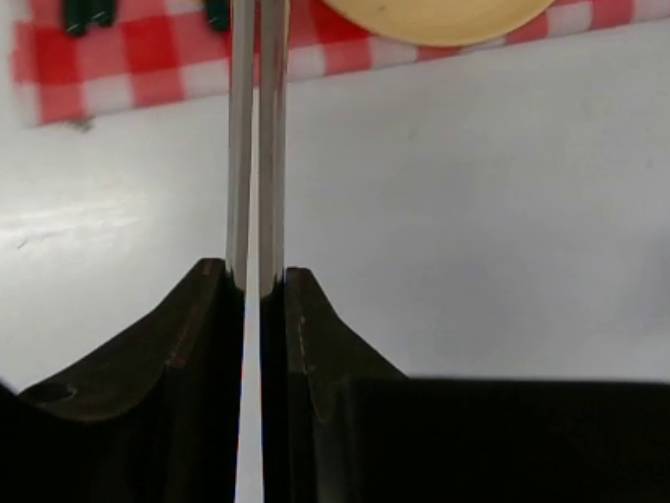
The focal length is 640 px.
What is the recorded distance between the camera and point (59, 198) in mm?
351

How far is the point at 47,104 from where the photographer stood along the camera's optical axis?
0.332 metres

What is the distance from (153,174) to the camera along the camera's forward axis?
36.1 cm

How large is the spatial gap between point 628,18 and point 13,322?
41.5 centimetres

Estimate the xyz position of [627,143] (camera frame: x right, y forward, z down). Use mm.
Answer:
(188, 424, -70)

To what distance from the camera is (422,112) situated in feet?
1.286

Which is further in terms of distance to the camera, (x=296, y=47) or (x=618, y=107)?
(x=618, y=107)

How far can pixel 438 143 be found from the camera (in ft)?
1.300

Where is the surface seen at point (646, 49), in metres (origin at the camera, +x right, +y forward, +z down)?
(0.201, 0.420, -0.131)

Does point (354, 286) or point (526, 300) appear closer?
point (354, 286)

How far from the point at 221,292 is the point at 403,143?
0.927 ft

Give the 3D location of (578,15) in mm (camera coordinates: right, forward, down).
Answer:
(149, 393, -145)

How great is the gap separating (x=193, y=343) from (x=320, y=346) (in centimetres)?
1.9

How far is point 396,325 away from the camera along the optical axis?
1.318ft

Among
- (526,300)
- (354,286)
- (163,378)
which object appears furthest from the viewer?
(526,300)

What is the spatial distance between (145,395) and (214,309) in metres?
0.043

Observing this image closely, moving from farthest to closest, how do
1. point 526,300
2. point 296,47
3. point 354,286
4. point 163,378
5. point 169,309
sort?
point 526,300, point 354,286, point 296,47, point 169,309, point 163,378

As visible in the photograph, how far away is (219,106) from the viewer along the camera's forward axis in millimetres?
365

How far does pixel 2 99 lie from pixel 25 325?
12.9 centimetres

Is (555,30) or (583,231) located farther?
(583,231)

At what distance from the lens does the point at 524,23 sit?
0.366 m

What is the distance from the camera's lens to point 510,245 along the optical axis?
0.413 metres

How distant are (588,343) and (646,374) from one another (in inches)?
1.88
